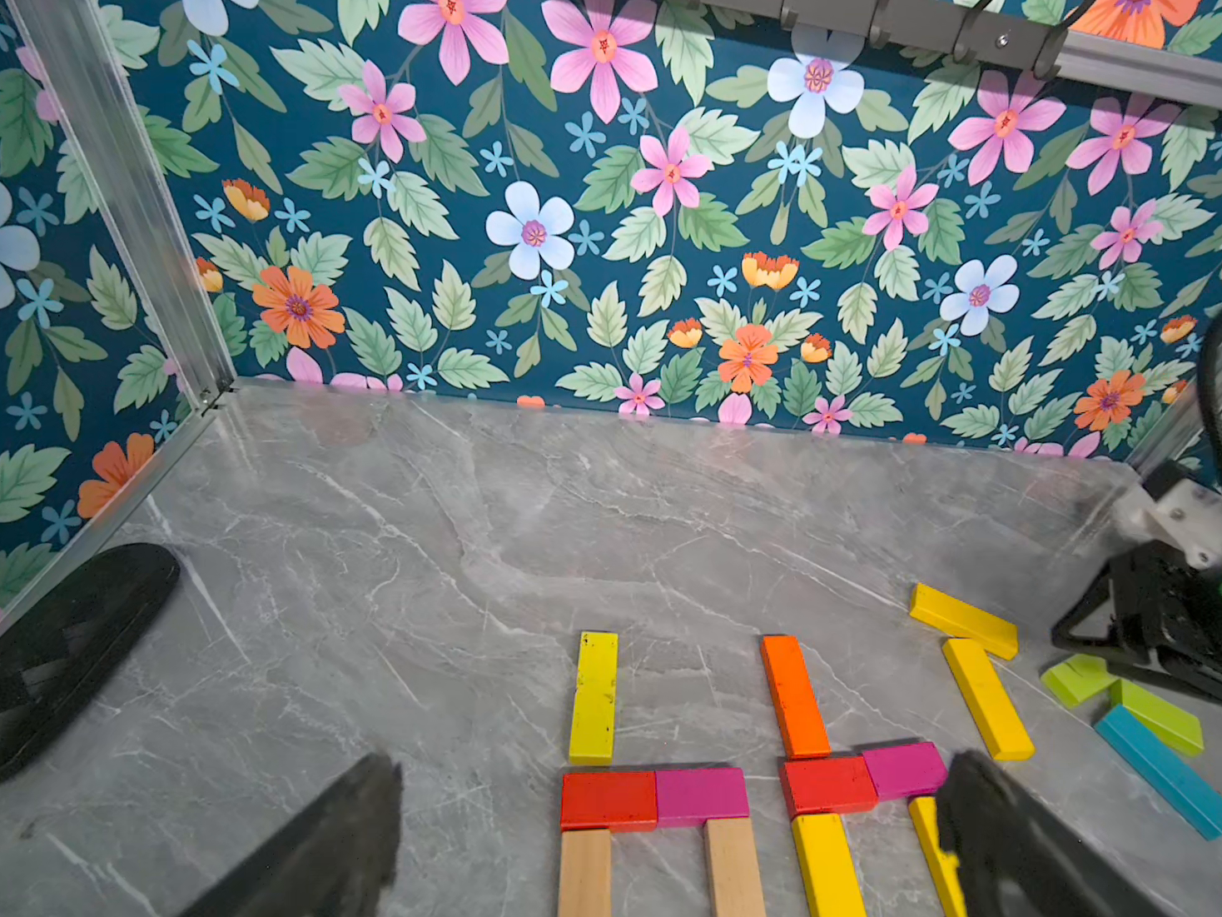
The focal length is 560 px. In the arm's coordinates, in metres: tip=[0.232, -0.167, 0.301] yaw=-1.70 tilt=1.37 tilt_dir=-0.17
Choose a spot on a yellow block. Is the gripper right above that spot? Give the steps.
Yellow block: at (990, 704)
Where the gripper would land: below the picture
Gap right in the picture ≈ 0.298 m
Gap up in the picture ≈ 0.194 m
Picture right, in the arm's axes = (cos(yaw), sin(yaw)) = (cos(-1.70), sin(-1.70)) = (-0.129, -0.992)
Picture up, in the arm's axes = (-sin(yaw), cos(yaw)) = (0.992, -0.129)
Move = gap right · picture right + gap up · picture up = 0.298 · (-0.129, -0.992) + 0.194 · (0.992, -0.129) = (0.154, -0.321) m
Target = tip + move = (0.232, -0.167) + (0.154, -0.321) = (0.386, -0.488) m
Length of the move = √(0.154² + (-0.321)²) = 0.356 m
Lined up (within 0.02 m)? 0.356 ≥ 0.02, so no
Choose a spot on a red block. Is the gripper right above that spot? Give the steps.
Red block: at (602, 798)
Where the gripper would land: below the picture
Gap right in the picture ≈ -0.001 m
Gap up in the picture ≈ 0.110 m
Picture right, in the arm's axes = (cos(yaw), sin(yaw)) = (cos(-1.70), sin(-1.70)) = (-0.129, -0.992)
Picture up, in the arm's axes = (-sin(yaw), cos(yaw)) = (0.992, -0.129)
Move = gap right · picture right + gap up · picture up = -0.001 · (-0.129, -0.992) + 0.110 · (0.992, -0.129) = (0.109, -0.013) m
Target = tip + move = (0.232, -0.167) + (0.109, -0.013) = (0.341, -0.180) m
Length of the move = √(0.109² + (-0.013)²) = 0.110 m
Lined up (within 0.02 m)? 0.110 ≥ 0.02, so no
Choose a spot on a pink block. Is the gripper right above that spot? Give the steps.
Pink block: at (696, 794)
Where the gripper would land: below the picture
Gap right in the picture ≈ 0.059 m
Gap up in the picture ≈ 0.117 m
Picture right, in the arm's axes = (cos(yaw), sin(yaw)) = (cos(-1.70), sin(-1.70)) = (-0.129, -0.992)
Picture up, in the arm's axes = (-sin(yaw), cos(yaw)) = (0.992, -0.129)
Move = gap right · picture right + gap up · picture up = 0.059 · (-0.129, -0.992) + 0.117 · (0.992, -0.129) = (0.108, -0.074) m
Target = tip + move = (0.232, -0.167) + (0.108, -0.074) = (0.340, -0.241) m
Length of the move = √(0.108² + (-0.074)²) = 0.131 m
Lined up (within 0.02 m)? 0.131 ≥ 0.02, so no
